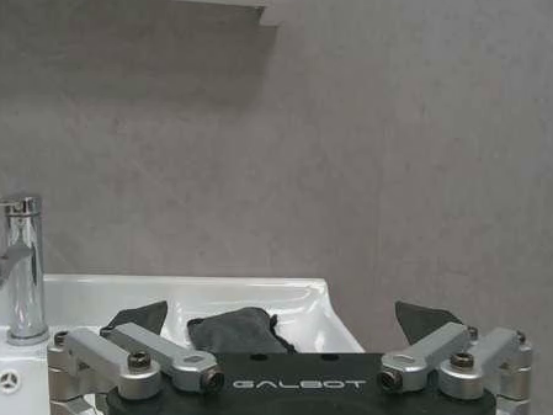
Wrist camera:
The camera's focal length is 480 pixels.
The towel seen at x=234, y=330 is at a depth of 0.580 m.
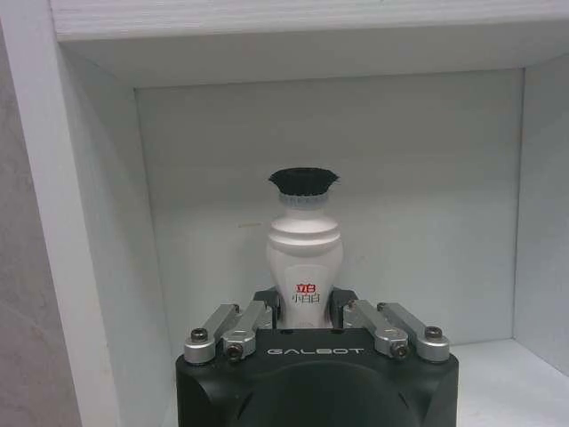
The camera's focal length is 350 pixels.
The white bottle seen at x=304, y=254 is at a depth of 0.186 m.
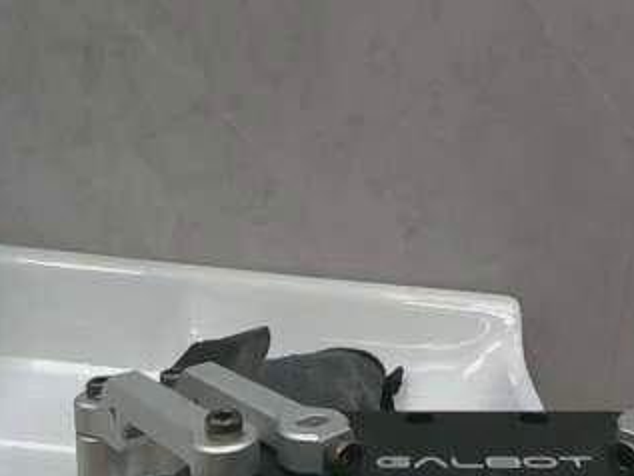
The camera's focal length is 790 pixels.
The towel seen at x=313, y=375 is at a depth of 0.451 m.
